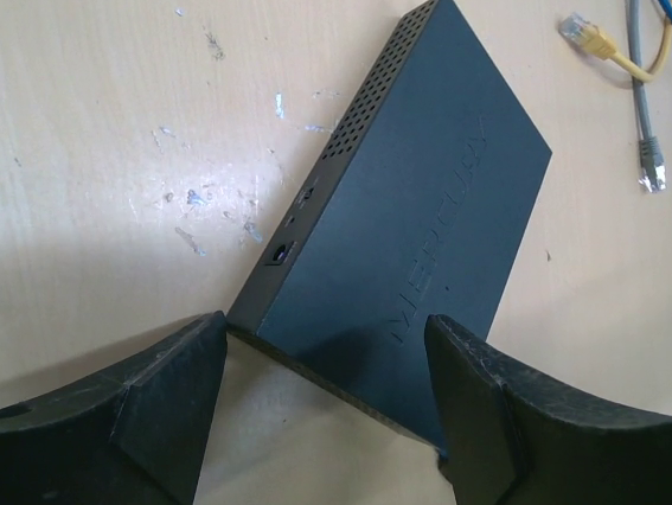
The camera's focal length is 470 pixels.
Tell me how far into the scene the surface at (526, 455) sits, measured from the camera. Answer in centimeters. Around 6.8 cm.
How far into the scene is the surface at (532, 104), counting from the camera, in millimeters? Around 269 mm.
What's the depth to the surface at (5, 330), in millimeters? Around 118 mm.
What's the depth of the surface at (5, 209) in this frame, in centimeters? Around 12.0 cm.
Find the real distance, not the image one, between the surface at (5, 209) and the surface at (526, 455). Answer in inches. Around 5.2 in.
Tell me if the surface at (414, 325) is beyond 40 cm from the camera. No.
